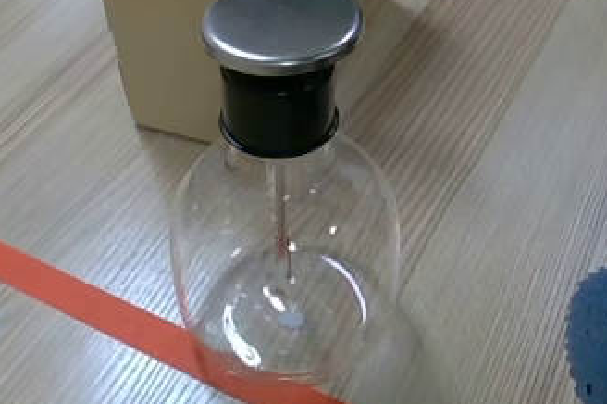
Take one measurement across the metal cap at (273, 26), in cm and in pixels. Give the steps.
Real span ≈ 4.7 cm
Edges: (202, 26), (361, 26)
Span in pixels = 361 - 202 = 159 px
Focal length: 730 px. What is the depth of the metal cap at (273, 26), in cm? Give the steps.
Depth = focal length * real span / span in pixels = 730 * 4.7 / 159 = 21.6 cm
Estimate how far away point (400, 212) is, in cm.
36.3
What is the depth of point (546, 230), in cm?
34.6
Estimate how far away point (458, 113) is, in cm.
40.2
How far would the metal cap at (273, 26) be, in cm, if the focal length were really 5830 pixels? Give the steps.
Depth = focal length * real span / span in pixels = 5830 * 4.7 / 159 = 172.3 cm
